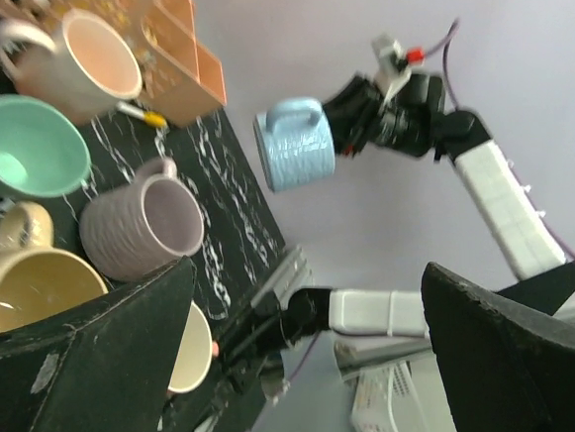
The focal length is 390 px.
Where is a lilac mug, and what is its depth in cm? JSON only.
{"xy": [143, 224], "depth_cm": 36.6}
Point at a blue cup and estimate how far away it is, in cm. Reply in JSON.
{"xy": [293, 135], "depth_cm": 46.4}
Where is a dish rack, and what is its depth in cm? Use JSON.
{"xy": [388, 417], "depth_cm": 79.9}
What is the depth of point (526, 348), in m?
0.076
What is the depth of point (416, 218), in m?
0.795
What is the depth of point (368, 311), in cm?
51.8
